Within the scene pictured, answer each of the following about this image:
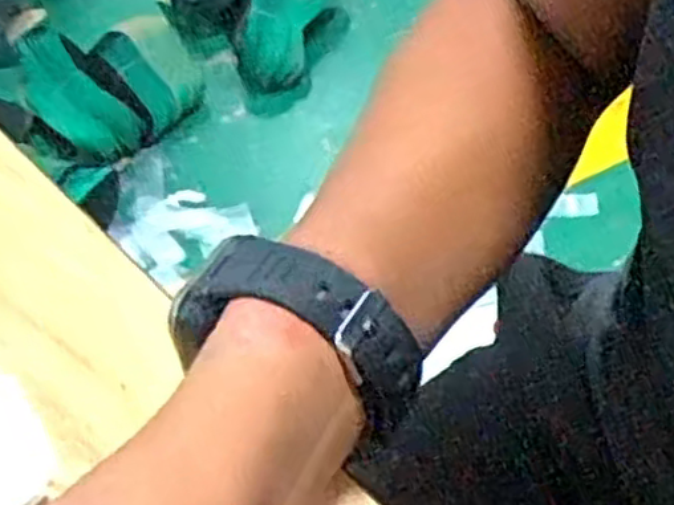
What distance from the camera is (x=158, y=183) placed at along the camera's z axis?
1.40 metres

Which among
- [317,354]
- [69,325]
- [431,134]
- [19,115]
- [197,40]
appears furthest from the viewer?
[197,40]

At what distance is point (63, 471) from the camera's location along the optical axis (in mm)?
289

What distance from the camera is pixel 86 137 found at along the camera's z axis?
1386 millimetres

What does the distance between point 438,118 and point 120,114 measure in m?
1.18

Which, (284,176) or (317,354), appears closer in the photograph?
(317,354)

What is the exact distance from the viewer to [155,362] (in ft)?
1.00

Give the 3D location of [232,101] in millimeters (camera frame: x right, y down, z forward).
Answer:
(-167, -247, 1462)

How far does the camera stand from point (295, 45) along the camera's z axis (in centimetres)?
148.5

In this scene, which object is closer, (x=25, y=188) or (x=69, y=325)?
(x=69, y=325)

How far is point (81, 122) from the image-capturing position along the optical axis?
1386 mm

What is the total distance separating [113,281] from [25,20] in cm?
129.5

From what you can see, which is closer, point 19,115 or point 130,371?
point 130,371

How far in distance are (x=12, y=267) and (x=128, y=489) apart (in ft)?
0.57

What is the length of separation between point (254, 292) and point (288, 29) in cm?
131.2

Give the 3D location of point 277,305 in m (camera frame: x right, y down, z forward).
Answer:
(-0.015, 0.014, 0.236)

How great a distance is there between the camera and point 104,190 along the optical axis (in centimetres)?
137.1

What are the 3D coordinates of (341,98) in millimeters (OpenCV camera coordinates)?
(9, -256, 1471)

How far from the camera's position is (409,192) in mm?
274

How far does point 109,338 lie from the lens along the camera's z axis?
1.040 feet

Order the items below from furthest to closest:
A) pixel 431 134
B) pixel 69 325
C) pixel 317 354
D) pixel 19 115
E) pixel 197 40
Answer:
pixel 197 40 → pixel 19 115 → pixel 69 325 → pixel 431 134 → pixel 317 354

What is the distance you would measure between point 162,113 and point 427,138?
3.918 feet

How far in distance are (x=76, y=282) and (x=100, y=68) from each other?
1.18 metres
